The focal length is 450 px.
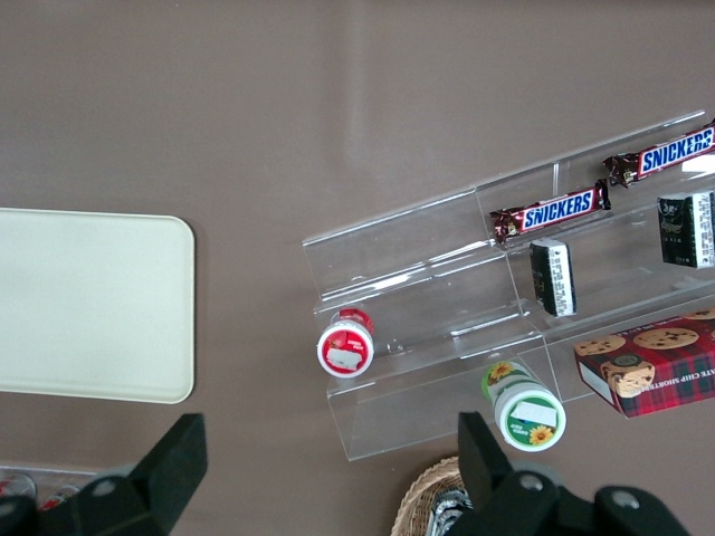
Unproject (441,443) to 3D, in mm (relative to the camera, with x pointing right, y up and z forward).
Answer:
(104, -240, 595)

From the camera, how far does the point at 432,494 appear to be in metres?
0.587

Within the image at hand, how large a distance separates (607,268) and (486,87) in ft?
0.877

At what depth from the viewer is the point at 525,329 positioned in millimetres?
539

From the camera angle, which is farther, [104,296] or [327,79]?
[104,296]

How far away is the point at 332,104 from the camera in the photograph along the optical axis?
54.9cm

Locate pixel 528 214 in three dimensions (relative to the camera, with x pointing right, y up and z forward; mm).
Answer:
(177, 54, 477)

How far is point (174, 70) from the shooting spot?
1.830 ft

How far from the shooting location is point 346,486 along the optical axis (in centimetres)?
60.9

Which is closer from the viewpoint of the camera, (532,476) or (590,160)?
(532,476)

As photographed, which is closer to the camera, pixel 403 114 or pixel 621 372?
pixel 621 372

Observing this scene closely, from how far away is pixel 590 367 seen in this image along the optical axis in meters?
0.406

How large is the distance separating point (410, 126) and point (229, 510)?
0.578 meters

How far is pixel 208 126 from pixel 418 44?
10.96 inches

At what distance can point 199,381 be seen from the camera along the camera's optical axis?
605 millimetres

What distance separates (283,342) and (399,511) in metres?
0.259

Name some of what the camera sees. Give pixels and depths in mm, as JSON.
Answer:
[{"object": "cream tray", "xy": [91, 303], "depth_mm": 605}]

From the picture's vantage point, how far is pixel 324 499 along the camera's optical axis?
0.613 meters
